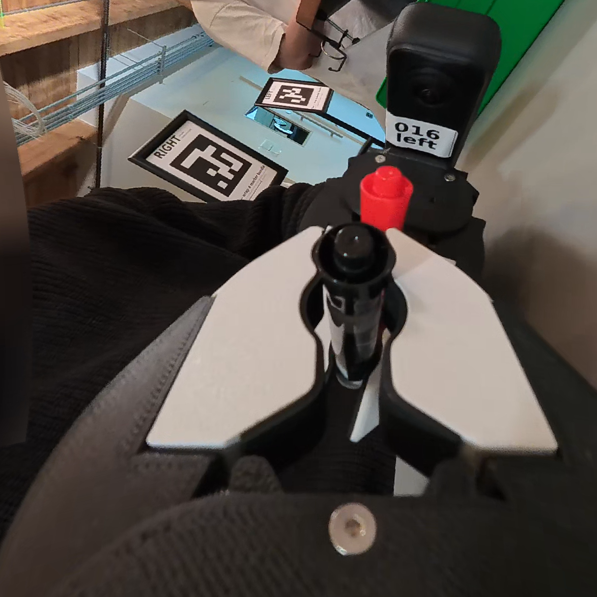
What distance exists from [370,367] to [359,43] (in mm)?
733

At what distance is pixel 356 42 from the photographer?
687 mm

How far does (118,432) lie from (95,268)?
1.065 ft

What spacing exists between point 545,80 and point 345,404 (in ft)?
0.927

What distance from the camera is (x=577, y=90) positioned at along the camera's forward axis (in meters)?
0.211

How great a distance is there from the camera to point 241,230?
1.477 feet

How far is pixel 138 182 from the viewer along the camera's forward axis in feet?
14.158

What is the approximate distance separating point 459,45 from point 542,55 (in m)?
0.226

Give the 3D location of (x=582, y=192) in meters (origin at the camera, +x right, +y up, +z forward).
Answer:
(0.141, 0.052, 0.173)

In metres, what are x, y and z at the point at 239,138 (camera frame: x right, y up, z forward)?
(-0.652, 1.876, 4.544)

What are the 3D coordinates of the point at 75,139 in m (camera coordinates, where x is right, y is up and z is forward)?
(-2.113, 1.570, 4.046)

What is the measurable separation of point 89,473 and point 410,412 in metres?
0.051

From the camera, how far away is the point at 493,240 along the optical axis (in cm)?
24.2

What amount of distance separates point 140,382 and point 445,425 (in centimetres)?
5.6

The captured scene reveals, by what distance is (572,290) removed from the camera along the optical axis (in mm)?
158

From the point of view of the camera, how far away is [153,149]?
95.5 cm

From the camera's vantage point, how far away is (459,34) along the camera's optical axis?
134 mm

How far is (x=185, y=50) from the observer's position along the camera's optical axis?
459.1 cm
